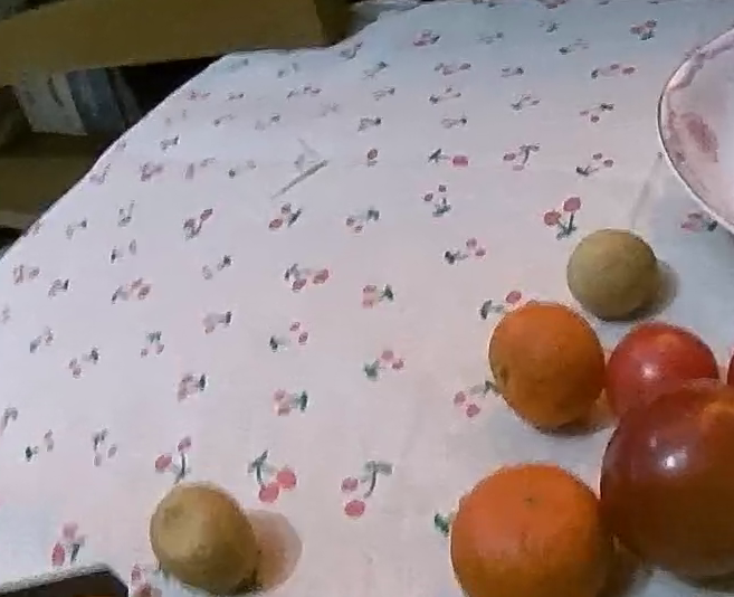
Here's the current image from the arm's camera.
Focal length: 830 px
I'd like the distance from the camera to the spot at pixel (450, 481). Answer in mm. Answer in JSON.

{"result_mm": 204}

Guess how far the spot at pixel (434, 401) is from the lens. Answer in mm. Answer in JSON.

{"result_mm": 227}

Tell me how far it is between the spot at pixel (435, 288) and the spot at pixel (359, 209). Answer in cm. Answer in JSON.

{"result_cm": 6.0}

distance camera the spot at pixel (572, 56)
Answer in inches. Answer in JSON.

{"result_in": 14.1}

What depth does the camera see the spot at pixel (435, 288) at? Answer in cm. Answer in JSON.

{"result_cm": 26.3}

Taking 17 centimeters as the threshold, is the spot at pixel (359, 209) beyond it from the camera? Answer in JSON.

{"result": true}

